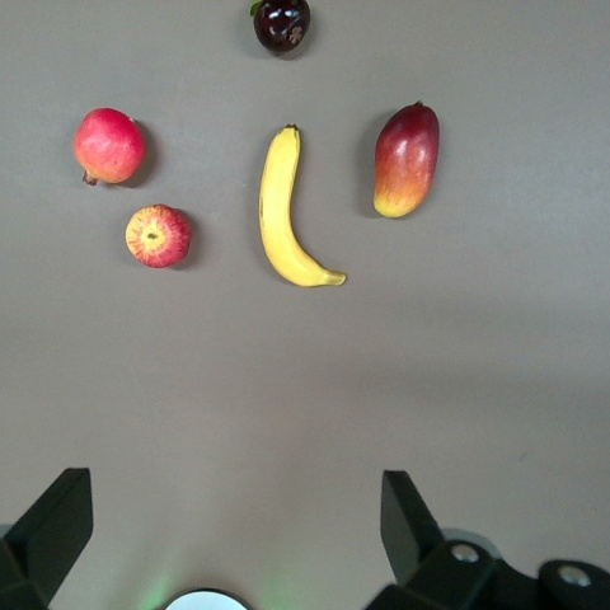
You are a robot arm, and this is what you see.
Operator: Estimate the distance between the fingertips and the apple seen at (156, 234). Answer in inches.
Robot: Estimated at 16.8 inches.
Operator: Side of the banana seen at (286, 254) with respect to the end effector: left or right?
Robot: It's right for the banana seen at (286, 254).
Operator: Up or down in the image to point at the banana seen at (286, 254)?
Robot: In the picture, up.
